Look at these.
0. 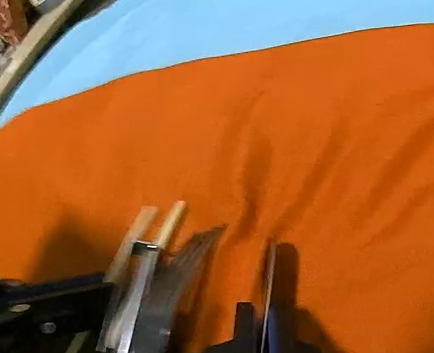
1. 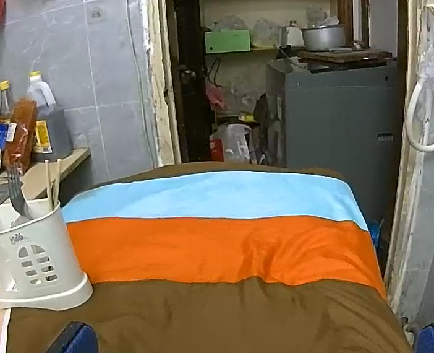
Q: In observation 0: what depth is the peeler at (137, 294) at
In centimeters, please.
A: 14.2 cm
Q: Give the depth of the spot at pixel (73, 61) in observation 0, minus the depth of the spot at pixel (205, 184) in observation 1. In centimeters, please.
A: -38.0 cm
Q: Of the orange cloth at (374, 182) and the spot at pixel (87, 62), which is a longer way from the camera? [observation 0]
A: the spot at pixel (87, 62)
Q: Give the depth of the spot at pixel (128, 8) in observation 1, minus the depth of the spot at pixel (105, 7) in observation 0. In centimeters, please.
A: 53.3 cm
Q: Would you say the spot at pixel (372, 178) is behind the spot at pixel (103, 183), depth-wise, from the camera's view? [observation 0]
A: no
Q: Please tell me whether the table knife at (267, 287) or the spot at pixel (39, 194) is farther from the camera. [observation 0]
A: the spot at pixel (39, 194)
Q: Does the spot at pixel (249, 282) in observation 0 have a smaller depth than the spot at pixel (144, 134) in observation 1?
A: yes
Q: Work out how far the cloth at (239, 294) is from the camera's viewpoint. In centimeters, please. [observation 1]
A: 42.8 cm
